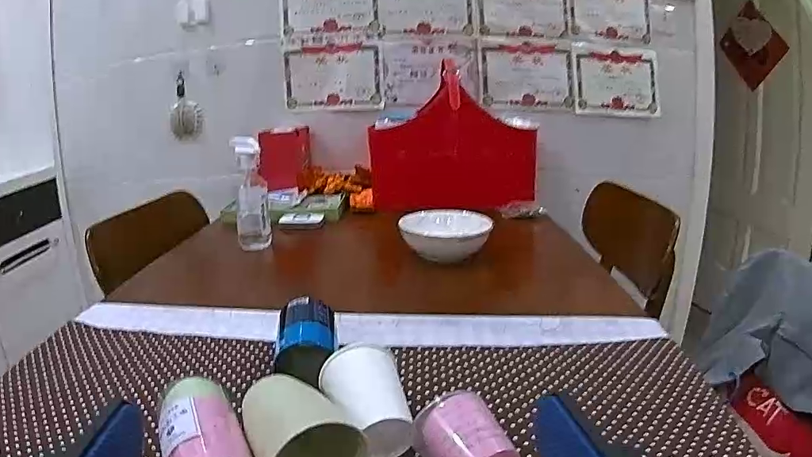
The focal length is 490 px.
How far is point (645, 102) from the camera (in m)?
1.189
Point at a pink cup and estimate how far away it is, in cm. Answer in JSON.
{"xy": [461, 439], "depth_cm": 32.7}
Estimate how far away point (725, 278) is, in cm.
188.8
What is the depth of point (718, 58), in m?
1.674
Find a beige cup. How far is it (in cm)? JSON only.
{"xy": [312, 453], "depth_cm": 36.3}
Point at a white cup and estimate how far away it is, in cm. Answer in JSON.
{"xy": [360, 374], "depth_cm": 40.7}
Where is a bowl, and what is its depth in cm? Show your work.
Location: (457, 242)
Edge pixels: (403, 236), (488, 236)
Span in the image = 488 - 403 = 85 px
Physical span ≈ 14.7 cm
Distance from the camera = focal length × physical span / span in the image = 490 × 14.7 / 85 = 84.7 cm
